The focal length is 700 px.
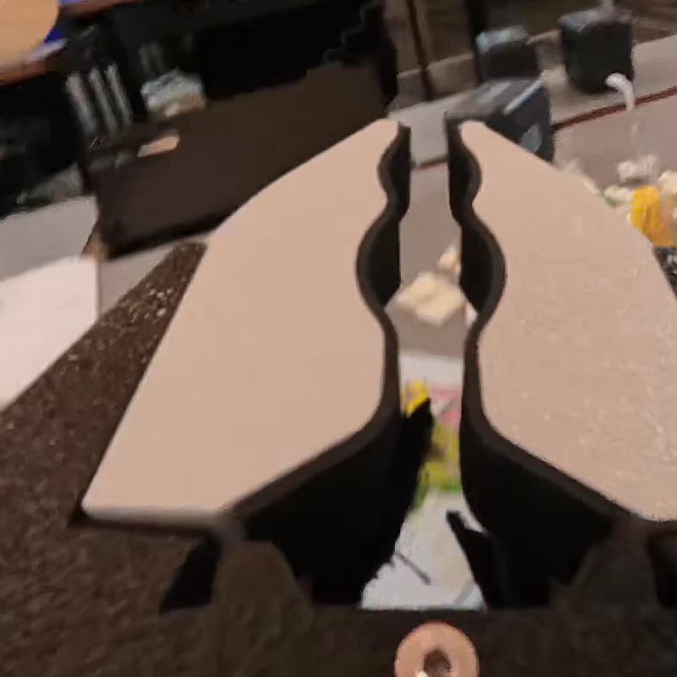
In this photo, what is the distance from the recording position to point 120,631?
6.4 cm

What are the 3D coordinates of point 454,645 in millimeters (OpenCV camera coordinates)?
(9, 21, 57)

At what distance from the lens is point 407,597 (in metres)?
0.225

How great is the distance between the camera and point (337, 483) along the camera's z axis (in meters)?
0.074

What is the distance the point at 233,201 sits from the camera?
1.955 ft

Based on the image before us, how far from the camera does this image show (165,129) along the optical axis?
0.593 metres

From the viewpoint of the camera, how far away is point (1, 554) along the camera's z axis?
7.0cm

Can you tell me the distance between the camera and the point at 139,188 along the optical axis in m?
0.596

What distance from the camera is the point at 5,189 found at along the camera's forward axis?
205.2 centimetres

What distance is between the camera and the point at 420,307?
0.344 metres
